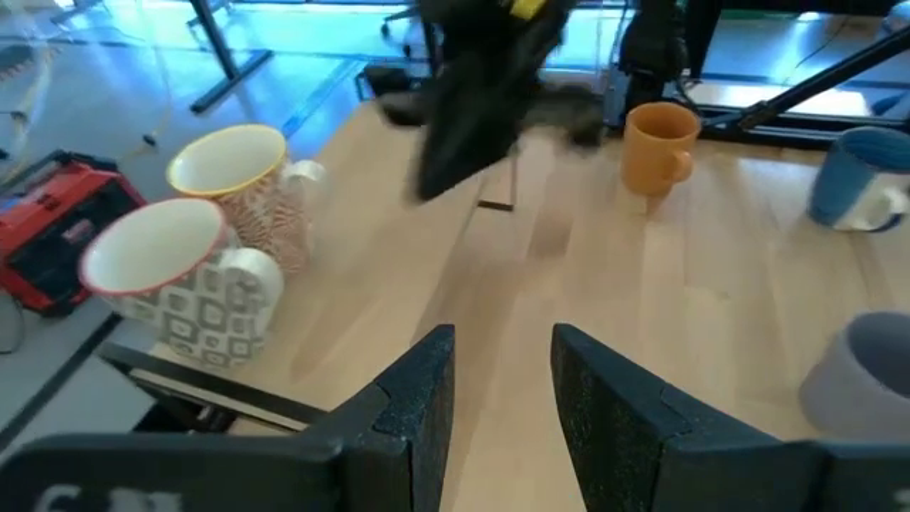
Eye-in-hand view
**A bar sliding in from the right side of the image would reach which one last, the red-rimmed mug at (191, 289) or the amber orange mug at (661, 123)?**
the red-rimmed mug

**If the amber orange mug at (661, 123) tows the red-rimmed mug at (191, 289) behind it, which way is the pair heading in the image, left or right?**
right

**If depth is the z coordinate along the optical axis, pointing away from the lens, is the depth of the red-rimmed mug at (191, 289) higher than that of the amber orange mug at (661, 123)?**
no

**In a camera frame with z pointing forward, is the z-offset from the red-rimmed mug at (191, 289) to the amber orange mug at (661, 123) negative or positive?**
positive

